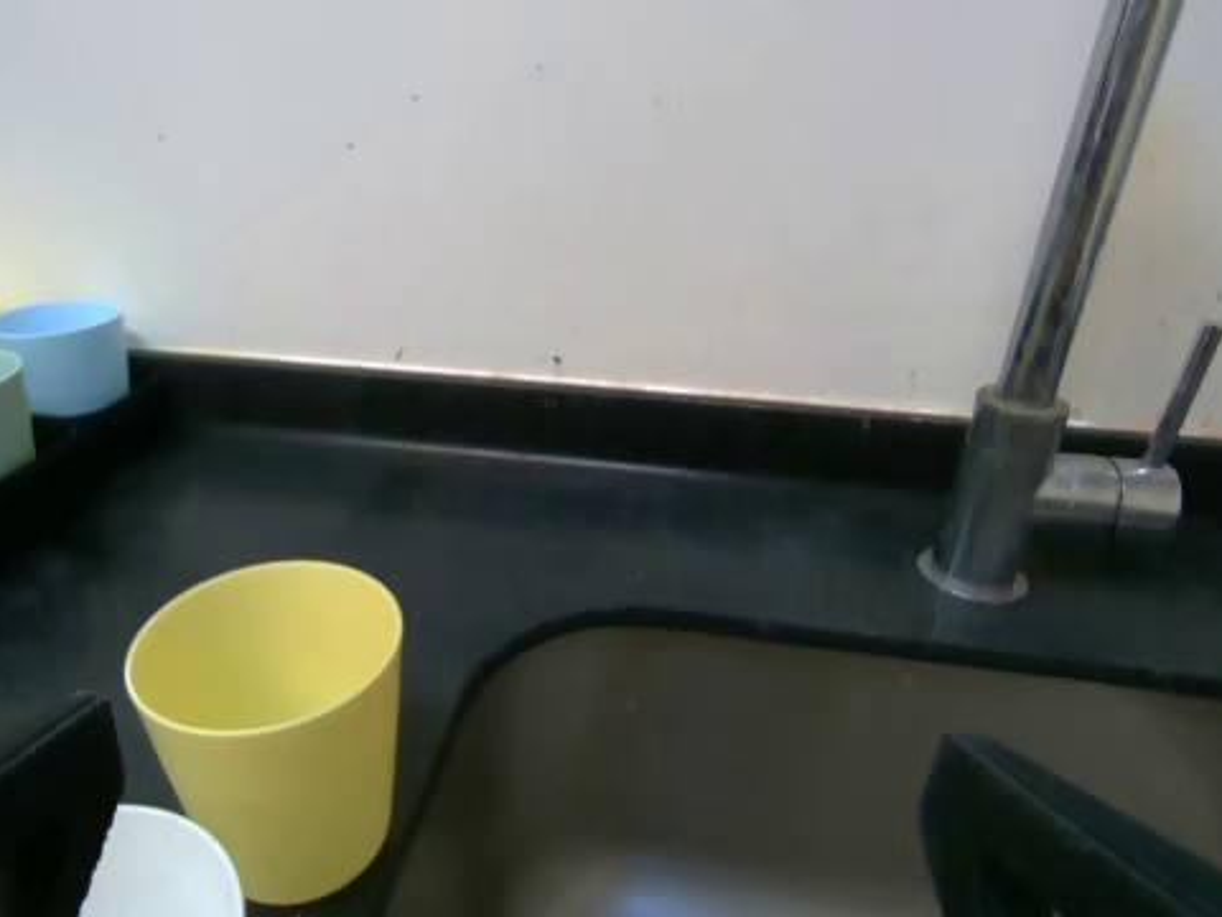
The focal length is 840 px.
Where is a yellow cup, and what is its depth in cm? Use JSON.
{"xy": [260, 671], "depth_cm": 27.4}
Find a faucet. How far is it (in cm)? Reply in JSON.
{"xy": [1024, 485], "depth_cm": 36.3}
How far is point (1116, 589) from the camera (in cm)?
39.5
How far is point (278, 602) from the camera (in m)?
0.273
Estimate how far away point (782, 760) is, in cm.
40.0
